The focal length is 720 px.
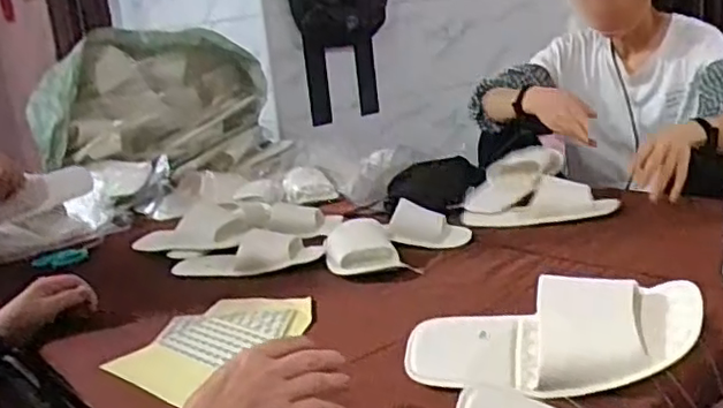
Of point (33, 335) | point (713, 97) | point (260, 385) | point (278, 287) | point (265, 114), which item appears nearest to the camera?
point (260, 385)

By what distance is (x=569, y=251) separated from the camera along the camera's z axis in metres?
0.97

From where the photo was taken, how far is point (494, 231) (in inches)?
43.66

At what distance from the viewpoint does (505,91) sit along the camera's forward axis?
1497 mm

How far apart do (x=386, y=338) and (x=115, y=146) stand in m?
0.88

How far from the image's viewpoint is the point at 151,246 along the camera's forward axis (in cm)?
109.8

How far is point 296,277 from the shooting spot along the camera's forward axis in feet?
3.29

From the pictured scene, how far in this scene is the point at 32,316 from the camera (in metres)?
0.83

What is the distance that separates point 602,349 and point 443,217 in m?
0.51

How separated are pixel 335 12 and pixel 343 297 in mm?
1836

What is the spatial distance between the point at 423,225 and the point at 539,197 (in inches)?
8.44

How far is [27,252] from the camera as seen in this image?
4.127 ft

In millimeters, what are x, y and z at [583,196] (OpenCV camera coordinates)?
(345, -12, 1125)

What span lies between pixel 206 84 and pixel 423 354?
1.06m

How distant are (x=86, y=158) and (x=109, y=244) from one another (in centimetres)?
24.8

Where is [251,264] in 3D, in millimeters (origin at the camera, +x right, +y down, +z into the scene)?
(-152, 84, 1003)

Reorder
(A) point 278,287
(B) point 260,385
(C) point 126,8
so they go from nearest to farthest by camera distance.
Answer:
(B) point 260,385 < (A) point 278,287 < (C) point 126,8

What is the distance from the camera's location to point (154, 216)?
4.396ft

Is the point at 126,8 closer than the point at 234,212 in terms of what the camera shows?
No

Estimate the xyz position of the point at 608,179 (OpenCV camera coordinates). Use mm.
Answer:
(522, -52, 1528)

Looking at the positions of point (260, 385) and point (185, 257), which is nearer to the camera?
point (260, 385)

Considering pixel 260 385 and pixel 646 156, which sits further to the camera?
pixel 646 156

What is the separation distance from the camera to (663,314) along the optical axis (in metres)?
0.64
